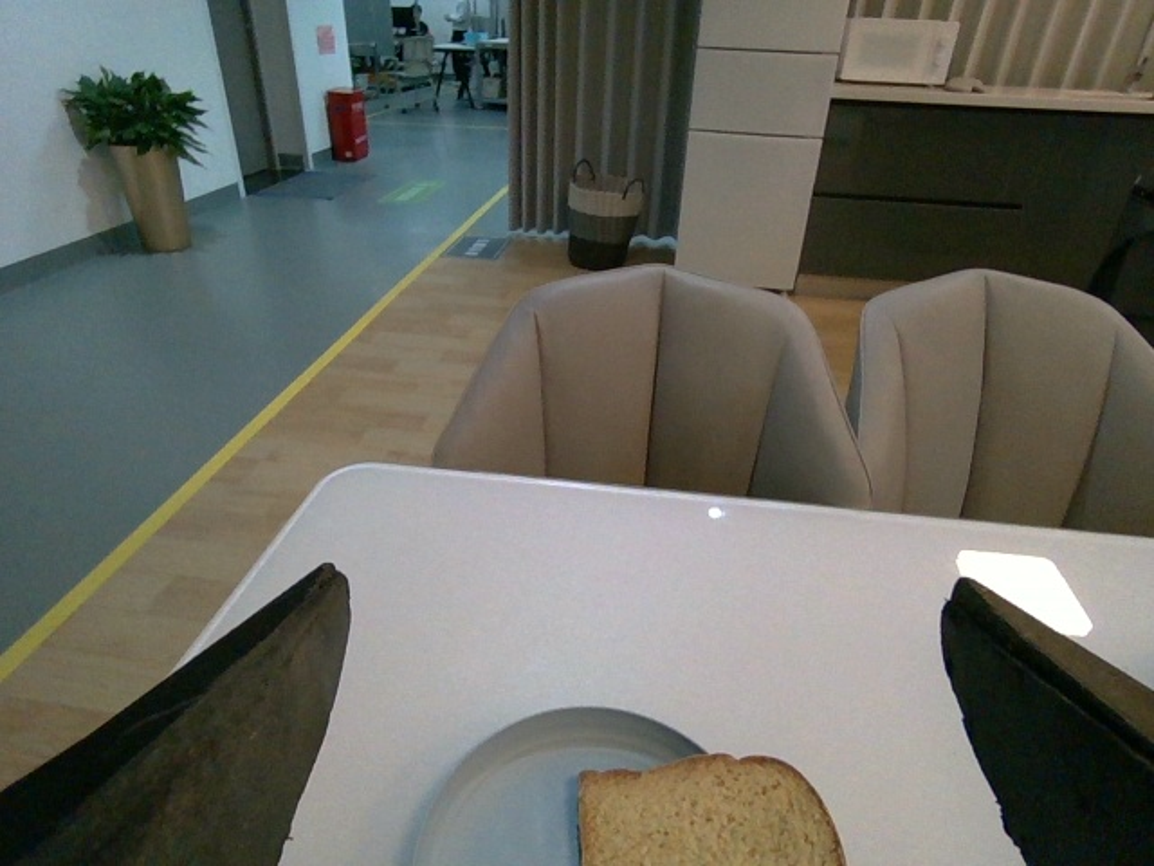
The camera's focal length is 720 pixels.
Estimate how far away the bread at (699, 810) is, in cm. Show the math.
Real size ~ 14.4 cm
Edge pixels: (577, 810), (826, 810)
Size in the image = 826 - 577 = 249 px
Depth = focal length * real size / size in the image = 720 * 14.4 / 249 = 41.6 cm
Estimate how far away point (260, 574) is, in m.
0.647
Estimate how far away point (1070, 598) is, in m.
0.638
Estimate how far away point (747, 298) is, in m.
0.815
